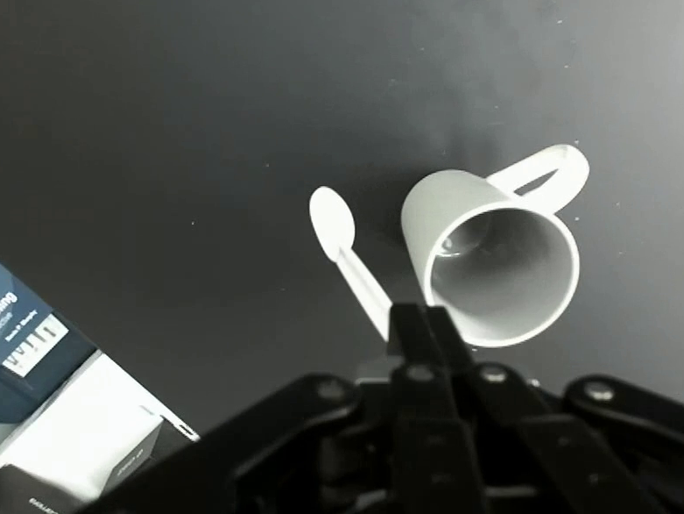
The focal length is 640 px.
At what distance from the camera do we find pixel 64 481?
77.1 centimetres

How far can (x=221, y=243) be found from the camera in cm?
47.1

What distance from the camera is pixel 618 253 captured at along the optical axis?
498 millimetres

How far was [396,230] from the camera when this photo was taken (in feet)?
1.57

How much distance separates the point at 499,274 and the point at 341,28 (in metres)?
0.20

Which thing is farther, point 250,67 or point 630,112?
point 630,112

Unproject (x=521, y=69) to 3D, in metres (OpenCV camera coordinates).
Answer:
(0.121, -0.127, 0.448)

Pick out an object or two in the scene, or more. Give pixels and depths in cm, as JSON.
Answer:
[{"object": "cup", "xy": [504, 276], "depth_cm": 43.2}]

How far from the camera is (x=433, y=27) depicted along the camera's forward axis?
17.11 inches

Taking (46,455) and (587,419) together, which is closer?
(587,419)

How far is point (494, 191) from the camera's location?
0.38 m

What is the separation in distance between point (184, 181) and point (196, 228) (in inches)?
1.40

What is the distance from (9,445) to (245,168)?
538 mm

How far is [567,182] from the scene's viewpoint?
371 mm

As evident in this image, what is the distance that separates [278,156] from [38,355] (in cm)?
52.0

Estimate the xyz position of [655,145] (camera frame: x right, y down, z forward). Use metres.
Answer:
(0.222, -0.079, 0.472)

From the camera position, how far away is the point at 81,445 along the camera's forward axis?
760mm

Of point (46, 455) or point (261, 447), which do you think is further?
point (46, 455)
